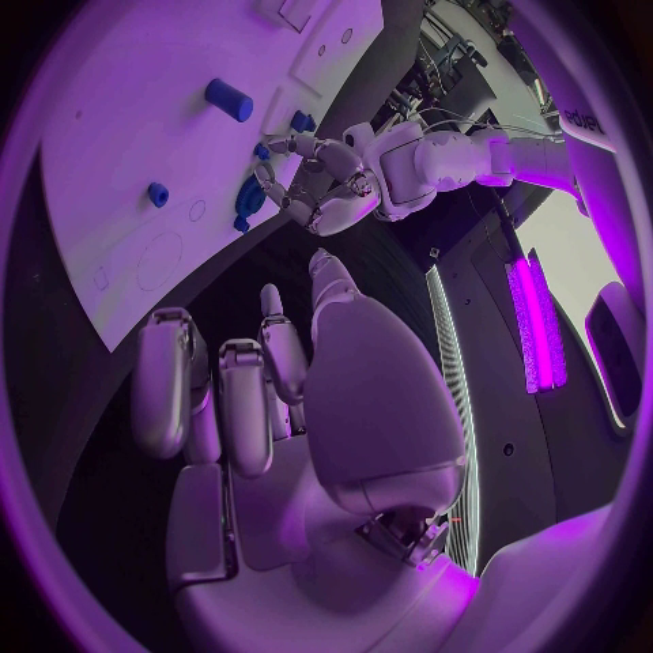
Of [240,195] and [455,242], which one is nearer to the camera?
[240,195]

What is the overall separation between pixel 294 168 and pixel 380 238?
2.101m

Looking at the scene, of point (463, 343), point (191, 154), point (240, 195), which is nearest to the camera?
point (191, 154)

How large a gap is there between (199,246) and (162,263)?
6.0 cm

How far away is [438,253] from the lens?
2784 mm

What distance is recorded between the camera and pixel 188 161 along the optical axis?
0.366ft

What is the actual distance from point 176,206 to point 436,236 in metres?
3.453

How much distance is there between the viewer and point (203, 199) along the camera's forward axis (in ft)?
0.532

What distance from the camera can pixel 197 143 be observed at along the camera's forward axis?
108mm

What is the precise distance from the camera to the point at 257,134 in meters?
0.166

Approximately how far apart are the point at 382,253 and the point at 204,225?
6.975ft

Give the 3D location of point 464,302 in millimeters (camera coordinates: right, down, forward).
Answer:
(2032, -267, 2127)

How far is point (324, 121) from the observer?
287 mm

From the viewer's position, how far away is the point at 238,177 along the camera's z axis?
195mm

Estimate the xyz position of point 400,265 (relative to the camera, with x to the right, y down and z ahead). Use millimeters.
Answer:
(1066, -649, 2284)

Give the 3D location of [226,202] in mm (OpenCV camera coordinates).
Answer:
(-127, -133, 205)

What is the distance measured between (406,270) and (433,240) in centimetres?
96.3

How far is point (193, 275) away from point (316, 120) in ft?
0.982

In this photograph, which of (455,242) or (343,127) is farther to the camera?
(455,242)

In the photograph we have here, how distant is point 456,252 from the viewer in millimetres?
2535

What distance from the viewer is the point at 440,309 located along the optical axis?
2.498 metres

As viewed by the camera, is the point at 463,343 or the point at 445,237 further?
the point at 445,237

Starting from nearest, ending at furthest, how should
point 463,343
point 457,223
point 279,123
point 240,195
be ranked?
1. point 279,123
2. point 240,195
3. point 463,343
4. point 457,223
